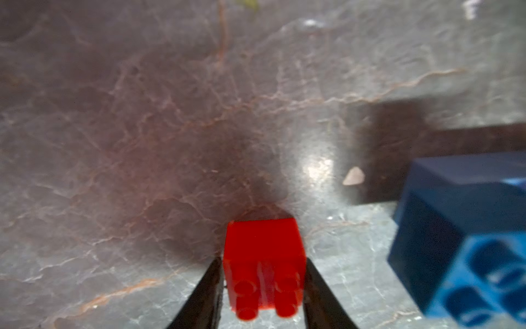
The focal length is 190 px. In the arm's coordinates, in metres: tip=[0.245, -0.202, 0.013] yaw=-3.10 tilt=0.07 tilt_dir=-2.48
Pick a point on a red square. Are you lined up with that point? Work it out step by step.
Red square: at (263, 258)
Where the gripper would land: (261, 268)
Error right in the image ≈ 0.000 m
Error up in the image ≈ 0.025 m
Image right, in the arm's axes = (cos(yaw), sin(yaw)) = (cos(-3.10), sin(-3.10)) = (-0.999, -0.042)
Image up, in the arm's axes = (-sin(yaw), cos(yaw)) = (0.042, -0.999)
Move = error right · image right + error up · image up = 0.000 · (-0.999, -0.042) + 0.025 · (0.042, -0.999) = (0.001, -0.025) m
Goal = tip + move = (0.245, -0.202) + (0.001, -0.025) = (0.246, -0.227) m
Length of the move = √(0.001² + (-0.025)²) = 0.025 m
Lined up (within 0.02 m)? 0.025 ≥ 0.02, so no
